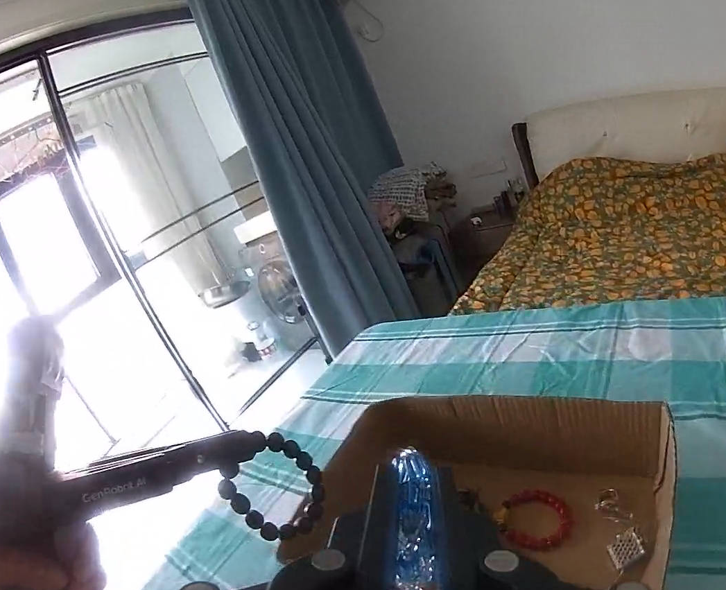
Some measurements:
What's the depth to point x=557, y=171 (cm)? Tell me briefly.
In this image, the depth of point x=557, y=171 is roughly 187.8cm.
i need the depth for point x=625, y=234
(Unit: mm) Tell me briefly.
The depth of point x=625, y=234 is 1438mm.
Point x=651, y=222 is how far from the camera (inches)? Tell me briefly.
Along the camera's viewing axis, point x=651, y=222 is 56.3in out.
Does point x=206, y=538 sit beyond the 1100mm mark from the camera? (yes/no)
No
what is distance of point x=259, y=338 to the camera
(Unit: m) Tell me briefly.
Point x=259, y=338 lies at roughly 3.064m from the camera.
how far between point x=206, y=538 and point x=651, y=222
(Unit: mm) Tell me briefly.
The distance of point x=206, y=538 from point x=651, y=222 is about 1791mm.
